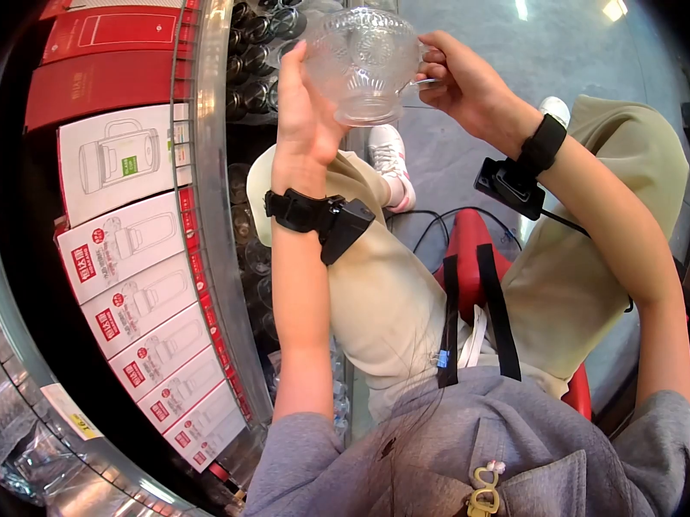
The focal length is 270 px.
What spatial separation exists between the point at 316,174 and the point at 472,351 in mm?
311

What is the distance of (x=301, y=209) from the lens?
22.8cm

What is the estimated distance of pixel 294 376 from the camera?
270mm

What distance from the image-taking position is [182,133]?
264mm

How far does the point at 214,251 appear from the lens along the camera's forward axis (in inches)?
13.67

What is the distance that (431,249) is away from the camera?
77.0 centimetres

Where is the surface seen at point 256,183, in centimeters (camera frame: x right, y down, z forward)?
(-10.6, -9.2, 29.8)

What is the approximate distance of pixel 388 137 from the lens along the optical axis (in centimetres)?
66.3

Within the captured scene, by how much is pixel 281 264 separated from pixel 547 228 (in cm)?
32.6

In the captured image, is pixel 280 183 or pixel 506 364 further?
pixel 506 364

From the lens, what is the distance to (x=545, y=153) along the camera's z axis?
15.1cm

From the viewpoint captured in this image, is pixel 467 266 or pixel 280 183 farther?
pixel 467 266

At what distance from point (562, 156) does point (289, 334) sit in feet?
1.052

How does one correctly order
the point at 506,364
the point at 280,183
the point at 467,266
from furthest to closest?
the point at 467,266 > the point at 506,364 > the point at 280,183

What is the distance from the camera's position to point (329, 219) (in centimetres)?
25.3

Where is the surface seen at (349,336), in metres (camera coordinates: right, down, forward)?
(0.006, 0.108, 0.357)

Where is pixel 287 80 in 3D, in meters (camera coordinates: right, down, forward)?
(-0.045, -0.143, 0.173)

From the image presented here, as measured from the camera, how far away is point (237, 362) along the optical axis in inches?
17.05

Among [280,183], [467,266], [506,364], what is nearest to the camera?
[280,183]

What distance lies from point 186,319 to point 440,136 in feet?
2.416

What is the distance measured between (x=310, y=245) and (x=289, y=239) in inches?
0.84

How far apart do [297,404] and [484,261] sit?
0.382 m
